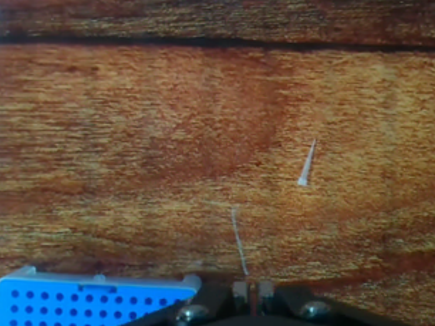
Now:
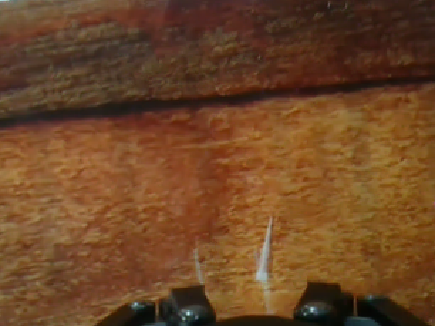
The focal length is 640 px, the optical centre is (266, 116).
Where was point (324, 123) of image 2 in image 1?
[365, 73]
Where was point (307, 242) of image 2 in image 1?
[340, 162]
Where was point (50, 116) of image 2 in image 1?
[159, 40]
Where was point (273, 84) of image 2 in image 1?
[329, 39]
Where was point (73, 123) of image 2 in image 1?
[175, 48]
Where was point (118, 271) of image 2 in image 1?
[195, 163]
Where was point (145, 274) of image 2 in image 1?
[215, 168]
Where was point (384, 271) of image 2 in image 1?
[396, 192]
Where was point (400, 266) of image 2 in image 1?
[409, 190]
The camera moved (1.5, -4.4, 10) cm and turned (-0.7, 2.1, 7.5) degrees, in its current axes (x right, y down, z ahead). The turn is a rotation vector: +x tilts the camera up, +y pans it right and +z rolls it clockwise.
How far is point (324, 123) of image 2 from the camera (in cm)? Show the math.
Same point in image 1: (365, 73)
Lens distortion: small
Without the rotation = (365, 73) rotated by (0.7, -2.1, -7.5) degrees = (334, 54)
Disparity in y = 54 − 123 = -69 px
Pixels from centre = 54 − 116 = -62 px
Depth = (focal length × move down − pixels from centre × move ahead) / disparity = (640 × (-4.4) − (-62) × 10) / (-69) = (-2816 − (-620)) / (-69) = -2196 / (-69) = 31.8 cm
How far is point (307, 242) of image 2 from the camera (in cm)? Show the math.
Same point in image 1: (340, 162)
Lens distortion: small
Without the rotation = (340, 162) rotated by (0.7, -2.1, -7.5) degrees = (321, 146)
Disparity in y = 146 − 242 = -96 px
Pixels from centre = 146 − 116 = 30 px
Depth = (focal length × move down − pixels from centre × move ahead) / disparity = (640 × (-4.4) − 30 × 10) / (-96) = (-2816 − 300) / (-96) = -3116 / (-96) = 32.5 cm
